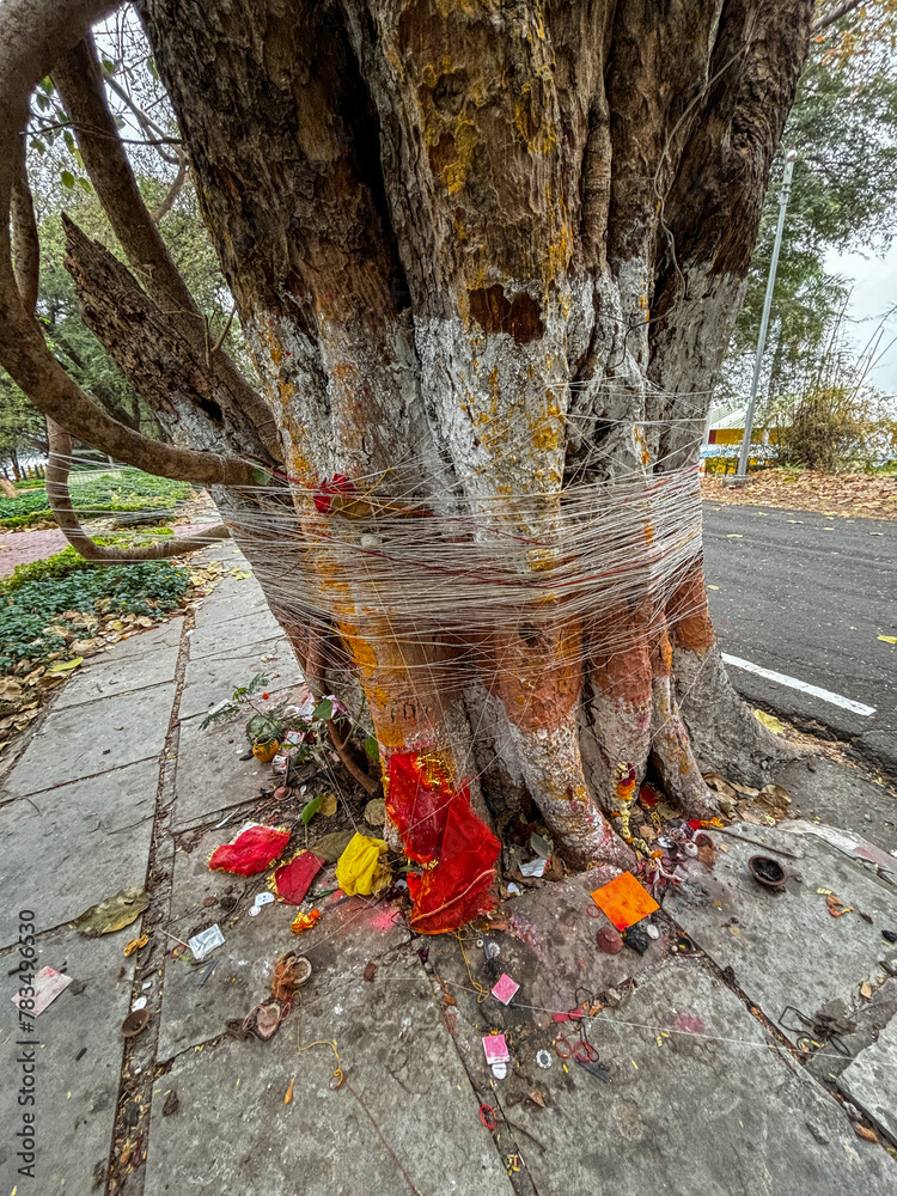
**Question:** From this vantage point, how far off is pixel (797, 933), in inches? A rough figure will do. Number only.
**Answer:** 58

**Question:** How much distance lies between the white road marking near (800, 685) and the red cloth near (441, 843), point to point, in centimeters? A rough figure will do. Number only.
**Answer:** 200

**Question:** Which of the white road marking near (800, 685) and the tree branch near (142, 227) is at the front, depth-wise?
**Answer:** tree branch

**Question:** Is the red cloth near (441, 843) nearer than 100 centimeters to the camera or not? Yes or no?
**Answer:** No

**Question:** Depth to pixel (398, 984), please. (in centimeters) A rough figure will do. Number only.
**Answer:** 142

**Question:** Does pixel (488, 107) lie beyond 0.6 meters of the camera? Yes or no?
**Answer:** Yes

